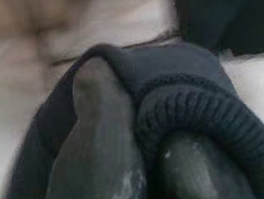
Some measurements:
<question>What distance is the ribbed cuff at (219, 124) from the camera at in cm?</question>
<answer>Depth: 6.3 centimetres.</answer>
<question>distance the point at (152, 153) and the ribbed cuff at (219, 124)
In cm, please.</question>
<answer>Somewhere around 1.3 centimetres.</answer>
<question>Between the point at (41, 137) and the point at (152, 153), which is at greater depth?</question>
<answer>My answer is the point at (41, 137).</answer>
